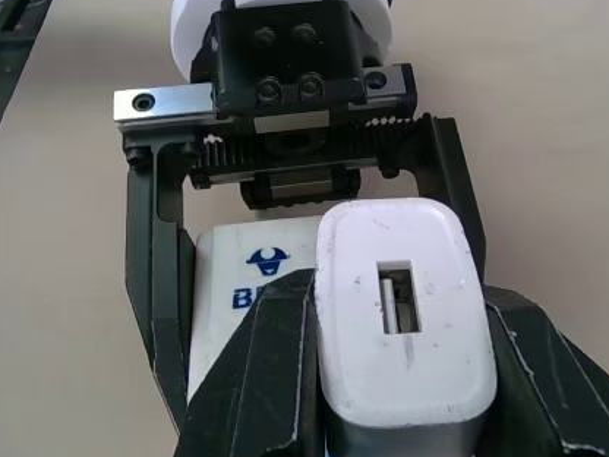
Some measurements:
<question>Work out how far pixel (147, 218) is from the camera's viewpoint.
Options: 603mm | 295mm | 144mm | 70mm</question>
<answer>144mm</answer>
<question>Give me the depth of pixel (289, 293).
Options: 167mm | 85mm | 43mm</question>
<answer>85mm</answer>
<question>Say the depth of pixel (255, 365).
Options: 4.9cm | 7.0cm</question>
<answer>7.0cm</answer>
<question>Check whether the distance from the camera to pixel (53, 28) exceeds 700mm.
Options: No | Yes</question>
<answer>No</answer>
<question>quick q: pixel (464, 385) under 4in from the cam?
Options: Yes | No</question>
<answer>Yes</answer>
